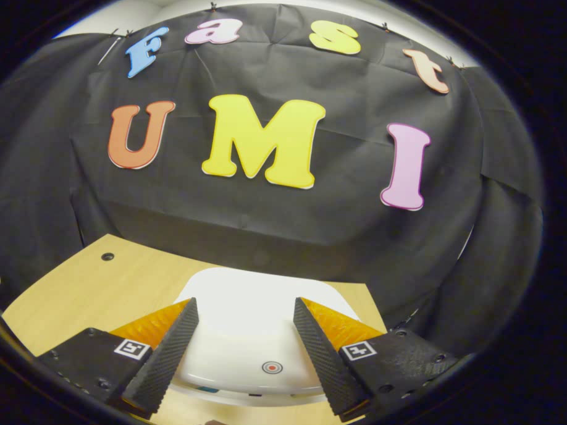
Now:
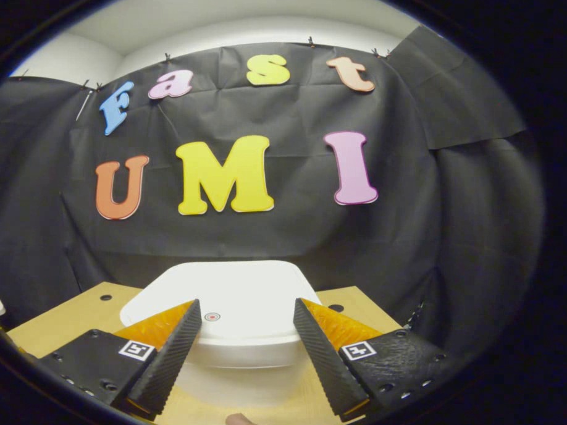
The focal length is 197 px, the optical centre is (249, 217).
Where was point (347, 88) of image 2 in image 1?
[421, 82]
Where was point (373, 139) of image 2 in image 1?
[436, 144]
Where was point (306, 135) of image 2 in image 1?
[367, 116]
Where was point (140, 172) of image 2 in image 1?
[163, 118]
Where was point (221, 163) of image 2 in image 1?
[262, 124]
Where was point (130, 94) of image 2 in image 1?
[163, 38]
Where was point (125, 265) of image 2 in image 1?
[133, 219]
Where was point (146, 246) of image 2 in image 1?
[158, 203]
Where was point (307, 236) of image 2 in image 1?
[339, 228]
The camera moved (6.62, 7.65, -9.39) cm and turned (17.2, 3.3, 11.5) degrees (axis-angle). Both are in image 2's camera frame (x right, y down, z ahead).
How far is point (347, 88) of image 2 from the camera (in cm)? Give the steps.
In image 1: (421, 82)
Lens distortion: too large to triangulate
Depth by eye ~ 58.6 cm
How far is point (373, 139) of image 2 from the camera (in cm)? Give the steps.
In image 1: (436, 144)
Lens distortion: too large to triangulate
Depth by eye ~ 58.4 cm
